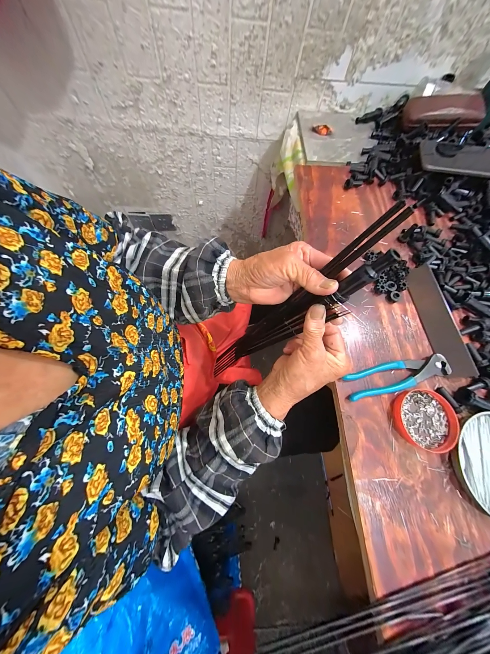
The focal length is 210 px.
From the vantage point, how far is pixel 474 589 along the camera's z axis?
0.786ft

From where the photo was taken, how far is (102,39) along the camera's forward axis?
432mm

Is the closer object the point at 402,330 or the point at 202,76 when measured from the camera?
the point at 402,330

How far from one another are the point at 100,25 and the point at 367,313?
77.3cm

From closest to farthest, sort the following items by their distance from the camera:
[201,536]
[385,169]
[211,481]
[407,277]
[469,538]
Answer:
[211,481] < [469,538] < [407,277] < [385,169] < [201,536]

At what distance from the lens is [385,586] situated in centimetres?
23.8

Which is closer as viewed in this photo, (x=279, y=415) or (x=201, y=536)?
(x=279, y=415)

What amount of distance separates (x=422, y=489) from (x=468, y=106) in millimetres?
757

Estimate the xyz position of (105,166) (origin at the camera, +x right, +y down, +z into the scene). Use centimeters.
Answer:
(-45.1, -51.9, 66.6)

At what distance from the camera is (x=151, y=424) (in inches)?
8.25

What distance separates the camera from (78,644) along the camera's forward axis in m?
0.402

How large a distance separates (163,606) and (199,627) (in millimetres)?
112

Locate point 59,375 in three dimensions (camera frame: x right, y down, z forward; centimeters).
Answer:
(-13.4, 3.5, 15.0)

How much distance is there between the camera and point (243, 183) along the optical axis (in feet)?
2.454

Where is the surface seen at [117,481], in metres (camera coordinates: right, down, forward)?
(-0.103, 0.125, 0.166)

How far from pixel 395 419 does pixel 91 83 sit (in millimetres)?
943

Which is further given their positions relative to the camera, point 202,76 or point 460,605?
point 202,76

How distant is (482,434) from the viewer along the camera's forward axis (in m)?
0.286

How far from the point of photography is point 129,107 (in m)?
0.537

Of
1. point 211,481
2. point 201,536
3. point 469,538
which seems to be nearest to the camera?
point 211,481

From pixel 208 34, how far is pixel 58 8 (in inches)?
11.20

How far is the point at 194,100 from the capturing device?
1.757 ft

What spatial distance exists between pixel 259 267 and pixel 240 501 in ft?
3.411
